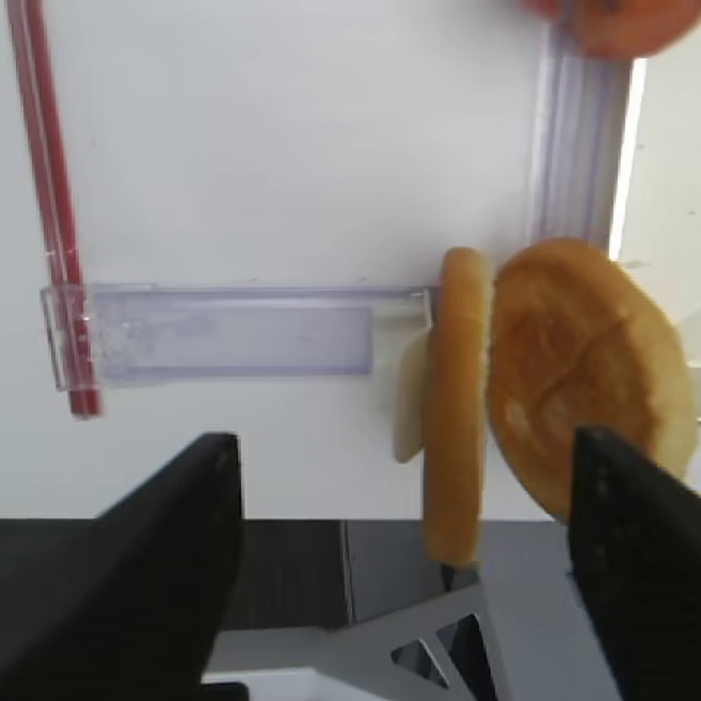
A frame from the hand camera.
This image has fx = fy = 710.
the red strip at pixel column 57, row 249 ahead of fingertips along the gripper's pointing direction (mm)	140
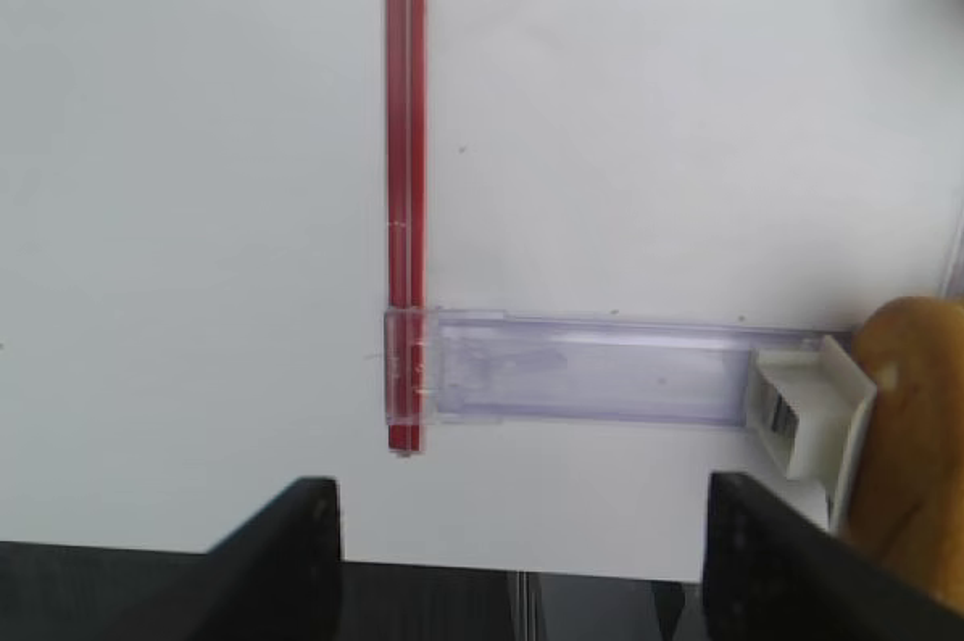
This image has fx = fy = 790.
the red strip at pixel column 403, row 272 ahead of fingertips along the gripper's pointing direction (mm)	130
